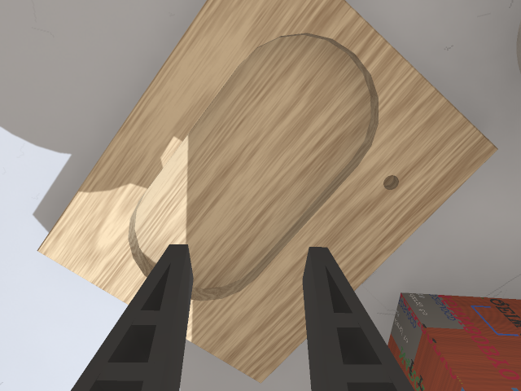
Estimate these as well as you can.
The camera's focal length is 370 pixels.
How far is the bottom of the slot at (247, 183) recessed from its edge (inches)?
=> roughly 0.3 inches
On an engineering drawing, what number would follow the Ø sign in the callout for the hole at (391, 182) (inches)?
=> roughly 0.2 inches
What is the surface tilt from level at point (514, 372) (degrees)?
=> roughly 90 deg
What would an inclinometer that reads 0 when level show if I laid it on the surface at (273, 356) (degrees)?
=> roughly 0 deg
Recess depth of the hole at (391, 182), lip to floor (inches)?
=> roughly 0.2 inches
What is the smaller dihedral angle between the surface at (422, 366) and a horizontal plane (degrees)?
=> roughly 90 deg
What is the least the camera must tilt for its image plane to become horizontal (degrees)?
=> roughly 20 deg
